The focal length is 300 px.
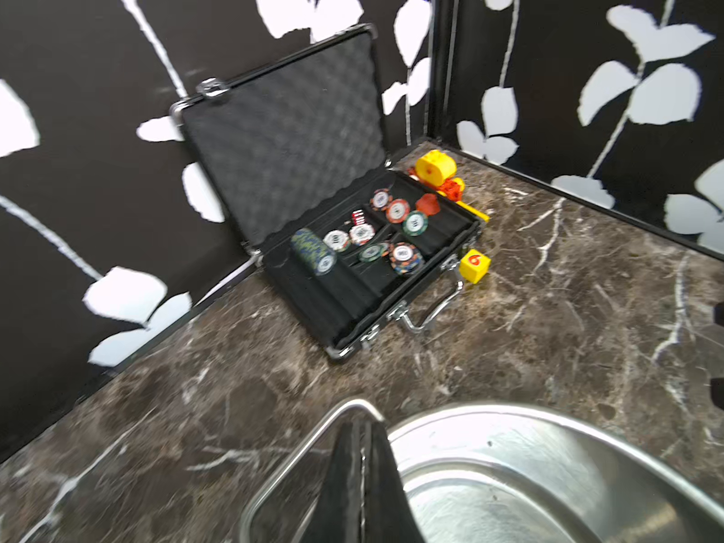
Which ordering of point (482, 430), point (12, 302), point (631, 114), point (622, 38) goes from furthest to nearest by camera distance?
1. point (631, 114)
2. point (622, 38)
3. point (12, 302)
4. point (482, 430)

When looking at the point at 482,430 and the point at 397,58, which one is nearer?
the point at 482,430

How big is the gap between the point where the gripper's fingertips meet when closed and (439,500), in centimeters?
25.9

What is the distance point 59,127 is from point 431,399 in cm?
45.1

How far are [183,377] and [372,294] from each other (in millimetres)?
261

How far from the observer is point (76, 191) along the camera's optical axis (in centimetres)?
31.4

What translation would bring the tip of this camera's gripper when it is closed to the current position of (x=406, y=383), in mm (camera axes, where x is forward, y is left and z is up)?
(259, -51, -73)

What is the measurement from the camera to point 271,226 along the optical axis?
0.451 metres

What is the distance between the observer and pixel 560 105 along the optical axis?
510 mm

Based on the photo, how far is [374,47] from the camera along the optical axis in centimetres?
43.8

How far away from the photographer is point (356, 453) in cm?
7.8

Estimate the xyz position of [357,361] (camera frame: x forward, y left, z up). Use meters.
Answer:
(0.377, 0.005, -0.103)

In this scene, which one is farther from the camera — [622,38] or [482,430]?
[622,38]

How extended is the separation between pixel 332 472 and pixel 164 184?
1.326 ft

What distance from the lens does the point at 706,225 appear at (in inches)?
18.29

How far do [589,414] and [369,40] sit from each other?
20.46 inches

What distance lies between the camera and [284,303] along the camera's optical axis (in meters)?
0.439

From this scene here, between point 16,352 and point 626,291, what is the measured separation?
0.744 meters

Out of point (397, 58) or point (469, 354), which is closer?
point (469, 354)

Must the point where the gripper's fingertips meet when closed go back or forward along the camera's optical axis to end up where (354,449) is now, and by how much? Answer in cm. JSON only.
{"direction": "back", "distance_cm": 1.7}

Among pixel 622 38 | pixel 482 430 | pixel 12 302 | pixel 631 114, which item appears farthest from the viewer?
pixel 631 114

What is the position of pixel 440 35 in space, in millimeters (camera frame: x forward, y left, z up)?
(565, -149, 420)

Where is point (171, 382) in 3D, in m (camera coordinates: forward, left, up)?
(0.389, 0.241, -0.131)

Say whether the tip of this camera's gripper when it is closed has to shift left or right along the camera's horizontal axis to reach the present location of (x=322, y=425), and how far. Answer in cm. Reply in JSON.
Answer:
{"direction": "left", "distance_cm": 2.4}

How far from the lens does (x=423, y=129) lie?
0.690 m

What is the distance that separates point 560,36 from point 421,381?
527 millimetres

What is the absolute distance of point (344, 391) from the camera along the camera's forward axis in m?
0.358
